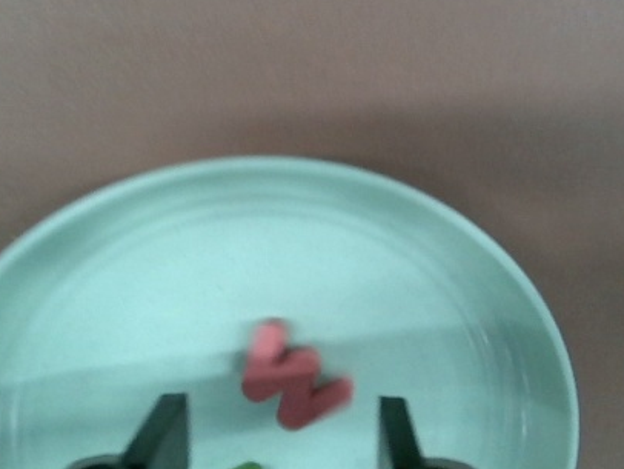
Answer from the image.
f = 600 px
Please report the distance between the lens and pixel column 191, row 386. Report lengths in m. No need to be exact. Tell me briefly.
I'd say 0.19 m.
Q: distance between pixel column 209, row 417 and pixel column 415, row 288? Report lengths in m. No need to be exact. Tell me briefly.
I'd say 0.08 m.
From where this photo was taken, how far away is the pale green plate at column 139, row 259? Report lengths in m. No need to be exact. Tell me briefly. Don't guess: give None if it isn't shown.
Roughly 0.18 m from the viewpoint.
